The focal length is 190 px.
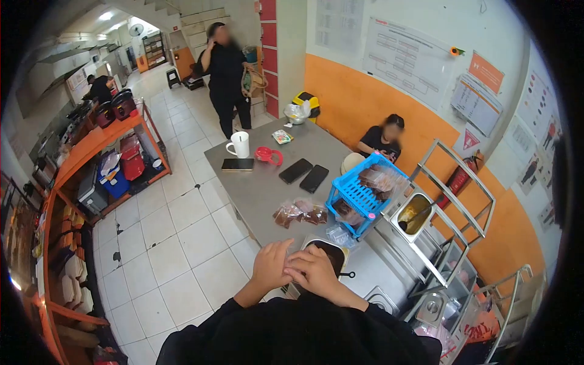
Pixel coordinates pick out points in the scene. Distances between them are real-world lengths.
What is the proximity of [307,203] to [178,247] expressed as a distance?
50.02 inches

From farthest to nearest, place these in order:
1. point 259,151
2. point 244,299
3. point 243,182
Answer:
point 259,151, point 243,182, point 244,299

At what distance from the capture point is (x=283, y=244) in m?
0.385

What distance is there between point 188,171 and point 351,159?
173.6 cm

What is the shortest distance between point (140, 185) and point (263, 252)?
200.8 cm

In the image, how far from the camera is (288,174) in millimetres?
893

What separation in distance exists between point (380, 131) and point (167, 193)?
2.242 metres

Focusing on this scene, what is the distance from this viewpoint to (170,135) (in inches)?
94.59

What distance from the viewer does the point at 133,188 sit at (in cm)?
161.1

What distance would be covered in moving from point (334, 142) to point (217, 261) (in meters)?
1.235

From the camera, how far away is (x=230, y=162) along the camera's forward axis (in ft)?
3.183

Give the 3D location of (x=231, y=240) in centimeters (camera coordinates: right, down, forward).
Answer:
(-41.5, 49.1, 146.2)

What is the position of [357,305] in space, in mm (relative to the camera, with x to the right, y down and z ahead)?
(159, 258, 305)

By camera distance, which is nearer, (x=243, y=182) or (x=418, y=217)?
(x=418, y=217)

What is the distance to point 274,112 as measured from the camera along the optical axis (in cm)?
245.3

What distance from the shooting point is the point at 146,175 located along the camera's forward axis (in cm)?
170.6

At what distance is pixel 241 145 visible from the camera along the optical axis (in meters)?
0.894

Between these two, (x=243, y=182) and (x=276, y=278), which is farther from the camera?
(x=243, y=182)

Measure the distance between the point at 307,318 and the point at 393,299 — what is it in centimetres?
37.1

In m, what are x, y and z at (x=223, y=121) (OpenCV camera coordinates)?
(-0.655, -0.678, 1.985)

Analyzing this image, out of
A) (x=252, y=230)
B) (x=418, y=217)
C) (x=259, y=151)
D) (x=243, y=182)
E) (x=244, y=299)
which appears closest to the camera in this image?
(x=244, y=299)

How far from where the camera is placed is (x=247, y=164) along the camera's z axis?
3.244 ft
